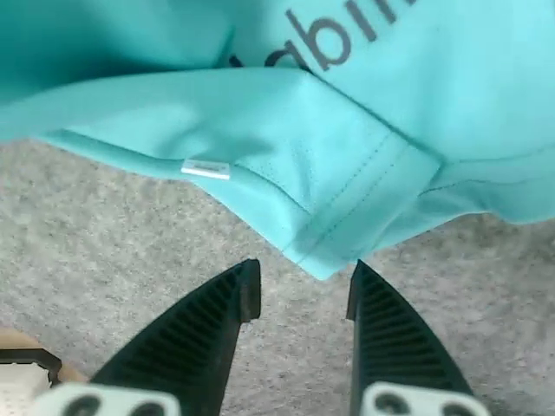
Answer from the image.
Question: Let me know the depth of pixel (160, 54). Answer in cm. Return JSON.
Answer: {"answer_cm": 11.7}

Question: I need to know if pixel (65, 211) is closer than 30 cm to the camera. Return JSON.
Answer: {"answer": true}

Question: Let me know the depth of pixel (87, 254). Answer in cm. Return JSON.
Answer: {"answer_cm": 17.8}

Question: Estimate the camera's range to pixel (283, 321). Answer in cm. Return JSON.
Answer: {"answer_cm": 18.3}

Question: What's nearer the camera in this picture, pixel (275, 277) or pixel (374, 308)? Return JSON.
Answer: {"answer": "pixel (374, 308)"}

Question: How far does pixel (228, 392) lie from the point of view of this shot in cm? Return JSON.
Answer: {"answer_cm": 22.2}

